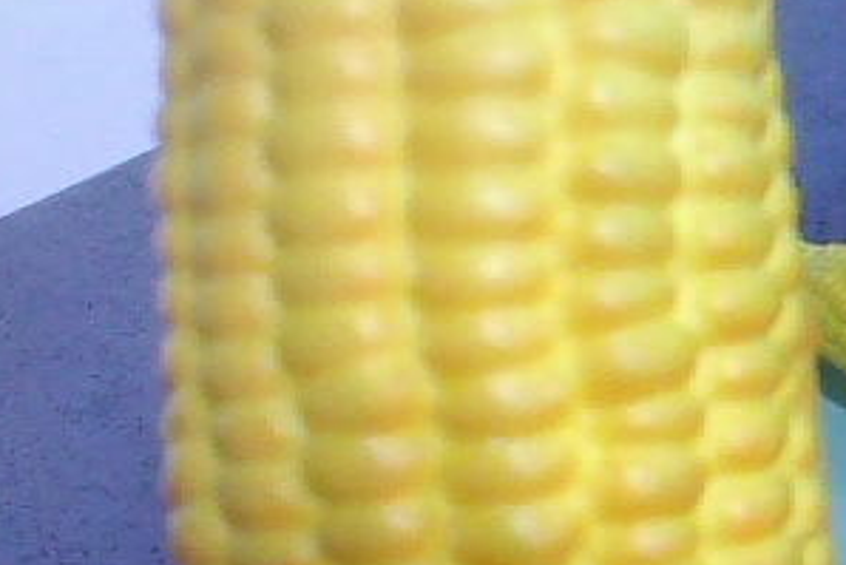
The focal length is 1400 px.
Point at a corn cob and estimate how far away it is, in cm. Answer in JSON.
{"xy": [498, 509], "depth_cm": 9.4}
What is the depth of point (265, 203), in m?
0.095
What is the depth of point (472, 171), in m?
0.093
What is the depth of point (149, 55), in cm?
65.6
